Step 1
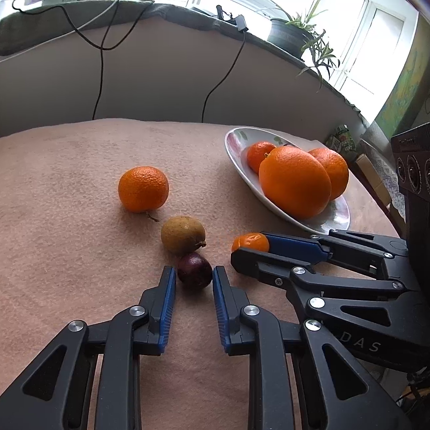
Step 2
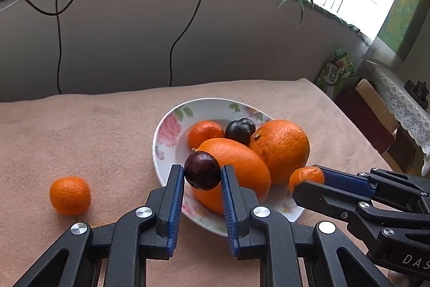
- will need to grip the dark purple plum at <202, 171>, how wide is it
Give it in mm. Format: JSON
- {"estimate_mm": 21}
